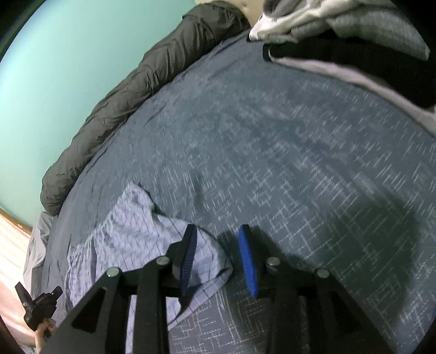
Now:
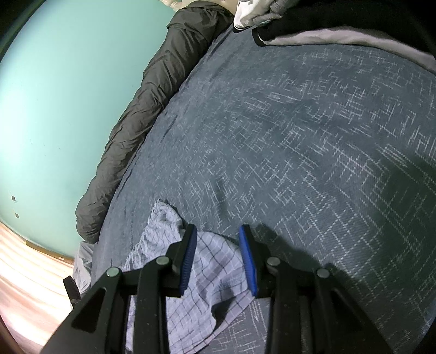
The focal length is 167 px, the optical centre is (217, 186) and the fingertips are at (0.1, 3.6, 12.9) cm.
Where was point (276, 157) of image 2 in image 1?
[259, 163]
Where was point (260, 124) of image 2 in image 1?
[250, 131]
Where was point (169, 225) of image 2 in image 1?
[141, 208]
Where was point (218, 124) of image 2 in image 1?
[208, 122]
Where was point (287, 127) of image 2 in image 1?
[274, 139]
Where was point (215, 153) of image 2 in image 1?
[199, 148]
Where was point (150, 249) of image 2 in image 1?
[116, 229]
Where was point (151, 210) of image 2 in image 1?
[123, 190]
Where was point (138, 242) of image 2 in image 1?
[103, 221]
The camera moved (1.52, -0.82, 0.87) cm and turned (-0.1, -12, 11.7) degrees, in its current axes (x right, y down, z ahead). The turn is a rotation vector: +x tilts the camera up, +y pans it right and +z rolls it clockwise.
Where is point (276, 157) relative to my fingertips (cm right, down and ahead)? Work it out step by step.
Match in image 1: (259, 163)
Lens distortion: too large to triangulate
Estimated depth ≈ 13.4 cm
Right of the camera ≈ 5.0 cm
Down from the camera ≈ -2.4 cm
From the fingertips = (right, down, depth) − fingertips = (5.0, -2.4, 13.4) − (0.1, 3.6, 12.9) = (4.9, -6.0, 0.5) cm
Between the fingers? no
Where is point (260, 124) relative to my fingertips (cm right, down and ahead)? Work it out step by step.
Match in image 1: (250, 131)
Lens distortion: too large to triangulate
Estimated depth ≈ 16.8 cm
Right of the camera ≈ 4.7 cm
Down from the camera ≈ -6.8 cm
From the fingertips = (right, down, depth) − fingertips = (4.7, -6.8, 16.8) − (0.1, 3.6, 12.9) = (4.6, -10.4, 3.9) cm
Between the fingers? no
